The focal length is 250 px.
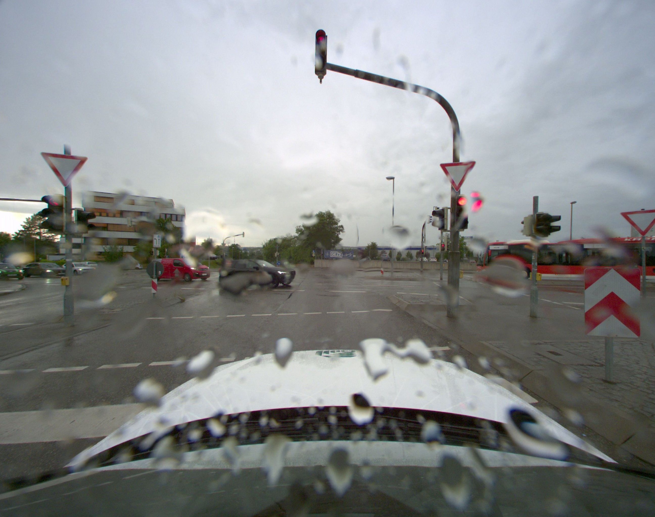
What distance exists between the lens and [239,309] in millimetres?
7702

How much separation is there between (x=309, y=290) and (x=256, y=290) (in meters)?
2.87

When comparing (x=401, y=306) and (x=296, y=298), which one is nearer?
(x=401, y=306)

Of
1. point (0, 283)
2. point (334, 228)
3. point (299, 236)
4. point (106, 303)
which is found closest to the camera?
point (106, 303)

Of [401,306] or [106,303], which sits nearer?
[401,306]

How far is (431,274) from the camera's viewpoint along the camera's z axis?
26.3 meters

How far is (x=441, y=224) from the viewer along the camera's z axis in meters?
6.29

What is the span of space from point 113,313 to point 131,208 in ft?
217

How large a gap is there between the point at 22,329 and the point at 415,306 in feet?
32.5

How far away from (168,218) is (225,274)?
2087 inches

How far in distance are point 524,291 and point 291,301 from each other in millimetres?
7143

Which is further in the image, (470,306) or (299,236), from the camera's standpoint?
(299,236)

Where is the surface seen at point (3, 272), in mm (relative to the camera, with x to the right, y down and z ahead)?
(-28074, 1290, 20932)

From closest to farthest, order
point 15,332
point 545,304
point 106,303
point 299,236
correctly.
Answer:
point 545,304, point 15,332, point 106,303, point 299,236

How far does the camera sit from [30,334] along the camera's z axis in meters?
5.16

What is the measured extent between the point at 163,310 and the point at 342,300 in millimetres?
6461

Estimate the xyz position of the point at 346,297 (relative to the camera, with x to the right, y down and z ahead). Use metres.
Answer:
(0.55, 1.56, 9.49)

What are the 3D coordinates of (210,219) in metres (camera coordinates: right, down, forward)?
(-19.12, -5.83, 38.54)

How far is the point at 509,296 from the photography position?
10.2 m

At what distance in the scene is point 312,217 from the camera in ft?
178

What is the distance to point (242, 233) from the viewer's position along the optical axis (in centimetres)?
4197

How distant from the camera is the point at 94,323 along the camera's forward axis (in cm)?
600

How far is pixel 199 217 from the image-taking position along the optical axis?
125 feet
